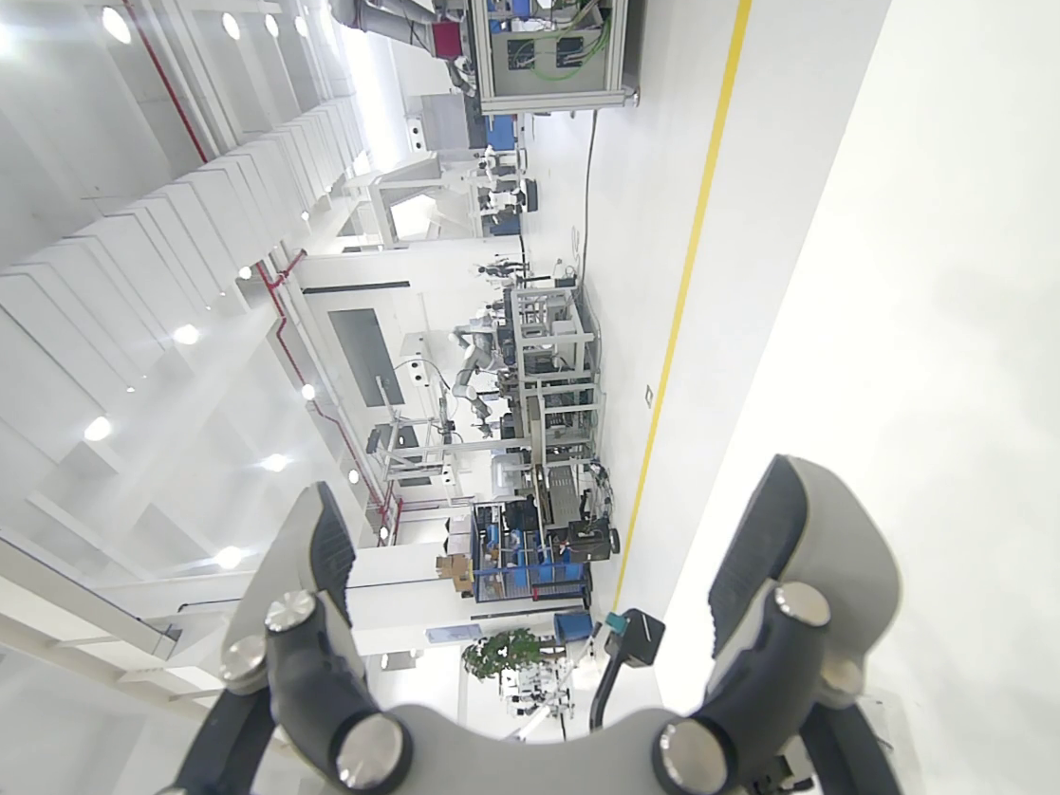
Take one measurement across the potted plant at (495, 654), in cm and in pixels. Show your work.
Real span ≈ 113.2 cm
Edge pixels: (464, 665), (539, 640)
Apparent span = √((539 − 464)² + (665 − 640)²) = 79 px
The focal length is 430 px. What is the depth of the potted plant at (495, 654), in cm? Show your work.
Distance from the camera = focal length × real span / apparent span = 430 × 113.2 / 79 = 616.2 cm
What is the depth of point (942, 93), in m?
0.213
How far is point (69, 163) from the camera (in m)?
3.390
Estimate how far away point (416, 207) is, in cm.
591.5
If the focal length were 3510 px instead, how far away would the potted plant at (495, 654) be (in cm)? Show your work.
Distance from the camera = focal length × real span / apparent span = 3510 × 113.2 / 79 = 5029.5 cm
